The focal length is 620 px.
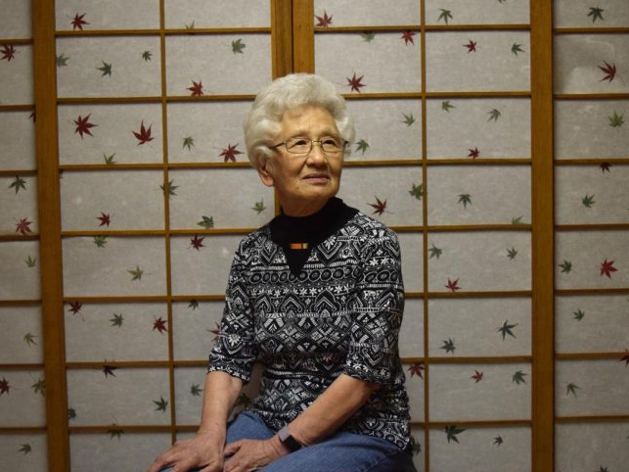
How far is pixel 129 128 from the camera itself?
201 cm

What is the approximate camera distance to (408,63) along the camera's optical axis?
1.96 metres

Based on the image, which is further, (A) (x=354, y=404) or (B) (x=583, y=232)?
(B) (x=583, y=232)

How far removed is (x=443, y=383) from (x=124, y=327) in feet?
3.44

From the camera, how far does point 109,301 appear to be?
2042 mm

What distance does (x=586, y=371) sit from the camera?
2019 millimetres

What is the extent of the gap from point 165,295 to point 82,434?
529 mm

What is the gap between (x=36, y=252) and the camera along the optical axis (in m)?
2.06

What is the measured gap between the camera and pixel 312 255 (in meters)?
1.58

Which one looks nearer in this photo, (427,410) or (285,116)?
(285,116)

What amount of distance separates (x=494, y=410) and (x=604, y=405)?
0.37 m

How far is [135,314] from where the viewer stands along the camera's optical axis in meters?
2.04

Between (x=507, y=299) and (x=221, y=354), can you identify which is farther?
(x=507, y=299)

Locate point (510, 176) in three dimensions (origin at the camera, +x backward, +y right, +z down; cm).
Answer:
(-198, 63, -19)

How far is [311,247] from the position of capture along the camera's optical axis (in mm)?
1587

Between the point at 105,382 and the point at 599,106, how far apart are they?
1.83 m

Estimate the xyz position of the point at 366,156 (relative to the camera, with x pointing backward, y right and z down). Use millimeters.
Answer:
(-1978, 166, -255)

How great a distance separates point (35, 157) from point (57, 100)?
0.65 ft

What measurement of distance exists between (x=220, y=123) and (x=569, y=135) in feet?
3.70

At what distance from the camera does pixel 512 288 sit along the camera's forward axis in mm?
1992

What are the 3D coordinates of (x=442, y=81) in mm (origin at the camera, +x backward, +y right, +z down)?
(-1967, 410, -493)
